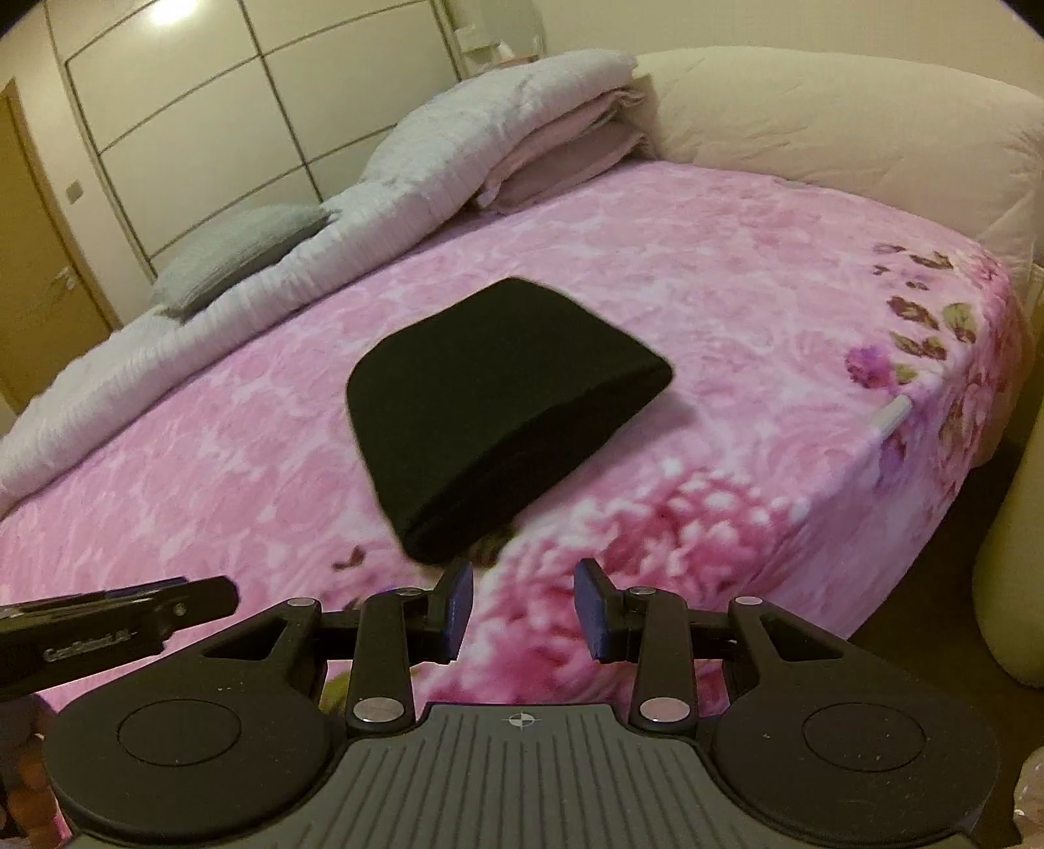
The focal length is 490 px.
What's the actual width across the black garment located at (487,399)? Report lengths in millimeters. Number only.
215
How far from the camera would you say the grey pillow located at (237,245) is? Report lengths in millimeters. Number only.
820
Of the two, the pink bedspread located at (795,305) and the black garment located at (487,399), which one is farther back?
pink bedspread
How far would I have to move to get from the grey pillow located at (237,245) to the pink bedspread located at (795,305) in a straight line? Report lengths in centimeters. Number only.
99.3
